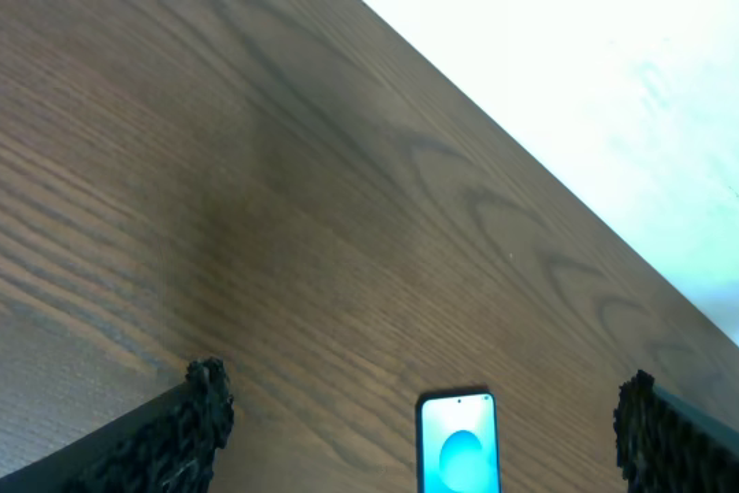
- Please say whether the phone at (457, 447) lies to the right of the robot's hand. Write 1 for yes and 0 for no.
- 1
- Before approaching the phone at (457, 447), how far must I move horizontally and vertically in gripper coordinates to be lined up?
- Move 1.1 in right and 8.9 in down.
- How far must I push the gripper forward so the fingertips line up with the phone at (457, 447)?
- I'd say 6.9 in.
